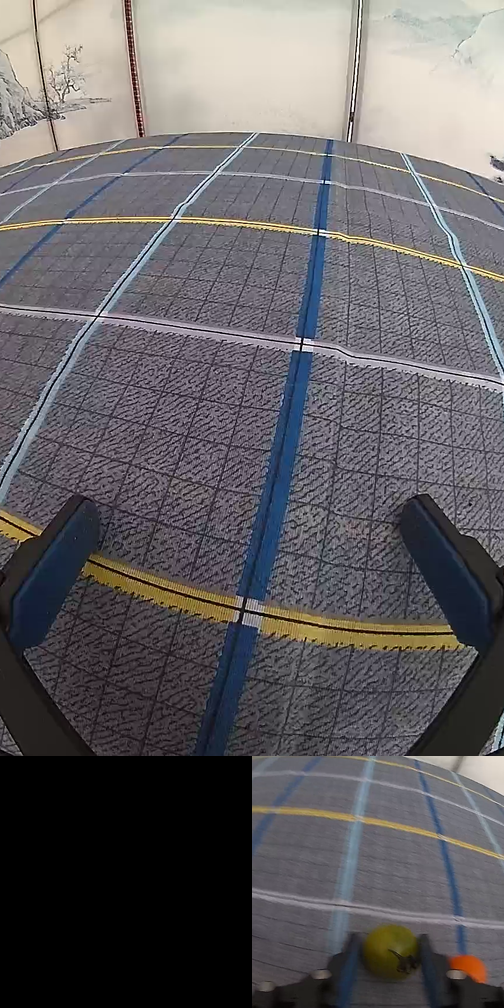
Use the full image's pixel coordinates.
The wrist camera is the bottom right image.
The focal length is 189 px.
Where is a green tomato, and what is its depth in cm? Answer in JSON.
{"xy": [390, 951], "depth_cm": 10.3}
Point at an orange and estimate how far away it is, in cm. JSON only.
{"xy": [470, 967], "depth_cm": 10.9}
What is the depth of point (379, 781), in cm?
26.3
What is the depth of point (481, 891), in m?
0.189
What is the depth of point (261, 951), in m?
0.106
